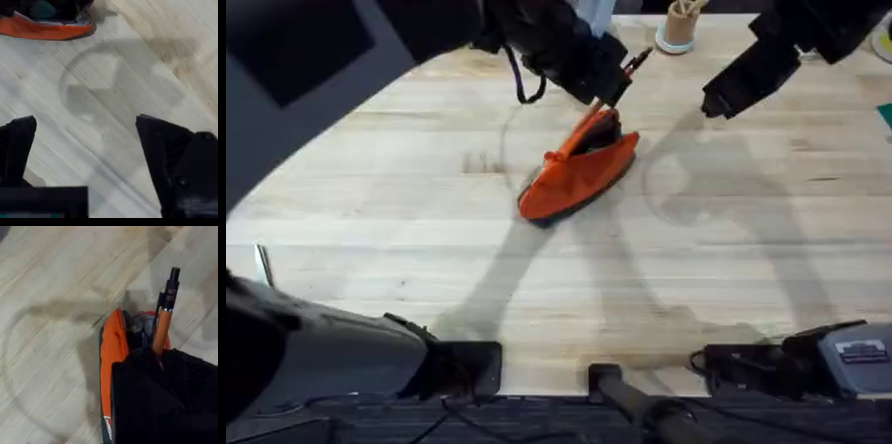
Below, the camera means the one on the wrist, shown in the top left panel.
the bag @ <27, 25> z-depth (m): 0.340
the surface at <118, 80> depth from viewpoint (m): 0.423
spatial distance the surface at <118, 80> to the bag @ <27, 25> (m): 0.186
